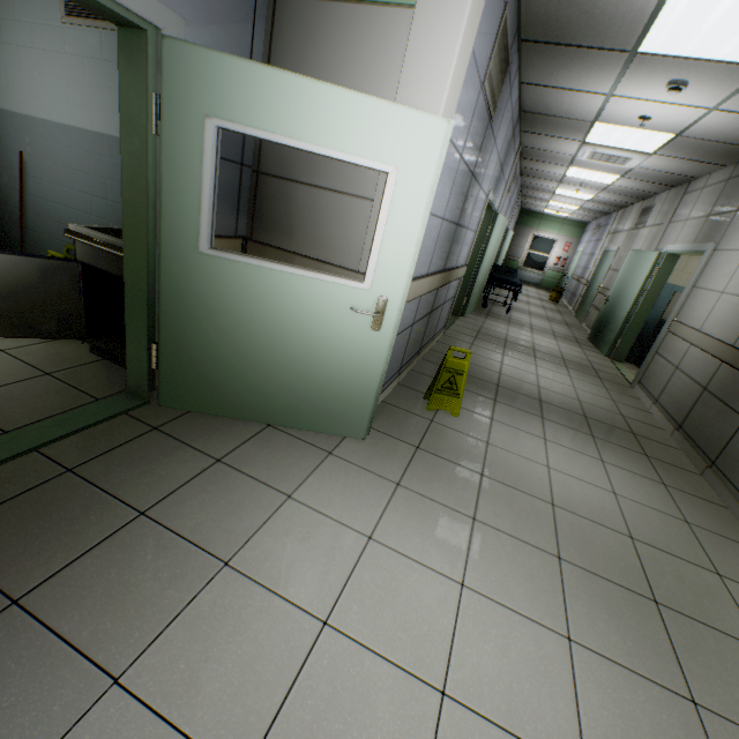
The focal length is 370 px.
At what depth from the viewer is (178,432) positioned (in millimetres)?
2350

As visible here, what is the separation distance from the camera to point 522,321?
886 centimetres

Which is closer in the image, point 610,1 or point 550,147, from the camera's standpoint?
point 610,1

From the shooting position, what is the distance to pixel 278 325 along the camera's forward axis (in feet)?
7.61

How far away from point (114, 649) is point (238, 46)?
306 cm

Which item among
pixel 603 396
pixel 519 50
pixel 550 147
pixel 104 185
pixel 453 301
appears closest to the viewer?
pixel 104 185

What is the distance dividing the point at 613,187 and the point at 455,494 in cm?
932

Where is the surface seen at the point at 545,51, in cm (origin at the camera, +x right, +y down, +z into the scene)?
(169, -305, 354)

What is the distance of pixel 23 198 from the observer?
3566 millimetres

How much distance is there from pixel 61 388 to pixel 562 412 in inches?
180

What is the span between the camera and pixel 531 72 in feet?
13.2

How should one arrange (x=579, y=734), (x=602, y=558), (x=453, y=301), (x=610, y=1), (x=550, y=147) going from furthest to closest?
1. (x=550, y=147)
2. (x=453, y=301)
3. (x=610, y=1)
4. (x=602, y=558)
5. (x=579, y=734)

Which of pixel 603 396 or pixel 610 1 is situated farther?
pixel 603 396

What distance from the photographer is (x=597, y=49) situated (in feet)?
10.9

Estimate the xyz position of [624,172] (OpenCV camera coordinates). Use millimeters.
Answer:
(4837, -3740, 7020)

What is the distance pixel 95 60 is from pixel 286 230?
2.01 m

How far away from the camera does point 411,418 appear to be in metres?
3.22

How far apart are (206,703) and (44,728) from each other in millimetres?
428

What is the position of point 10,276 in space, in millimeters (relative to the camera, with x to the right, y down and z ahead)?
(-2488, -645, 2564)

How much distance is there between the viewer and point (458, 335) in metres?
6.24

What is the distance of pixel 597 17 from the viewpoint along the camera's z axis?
2.88m

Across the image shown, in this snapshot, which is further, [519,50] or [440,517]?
[519,50]

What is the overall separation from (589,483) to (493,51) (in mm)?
3399
